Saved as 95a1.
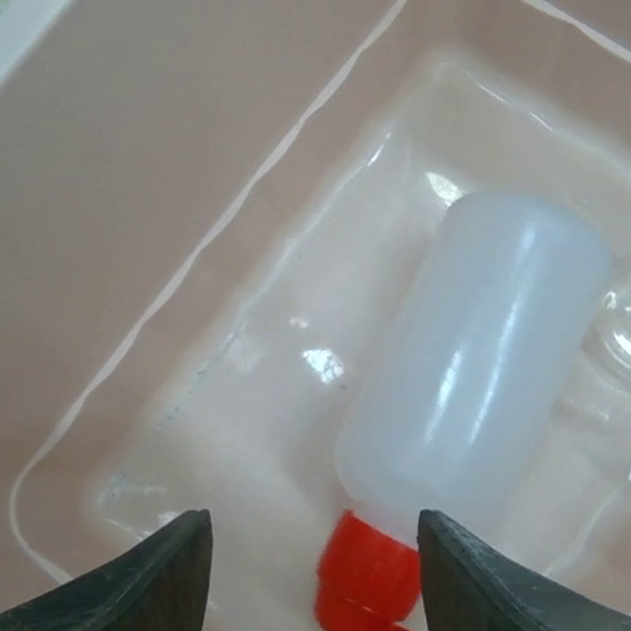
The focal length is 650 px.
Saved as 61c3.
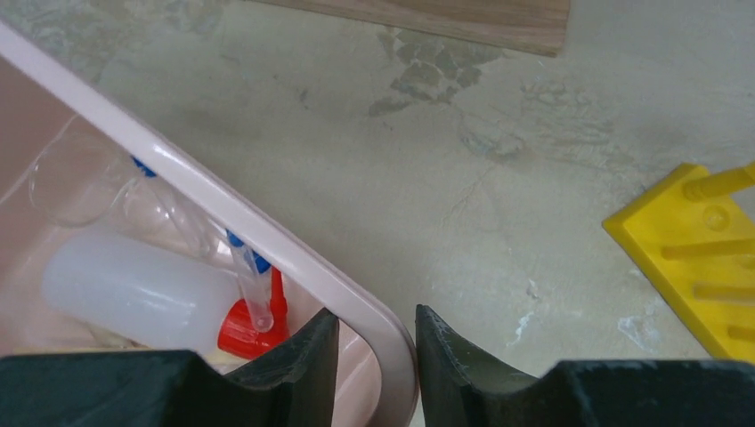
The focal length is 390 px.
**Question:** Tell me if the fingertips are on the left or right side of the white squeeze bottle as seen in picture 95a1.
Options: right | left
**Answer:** left

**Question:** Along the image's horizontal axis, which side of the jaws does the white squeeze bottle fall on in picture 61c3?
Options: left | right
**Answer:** left

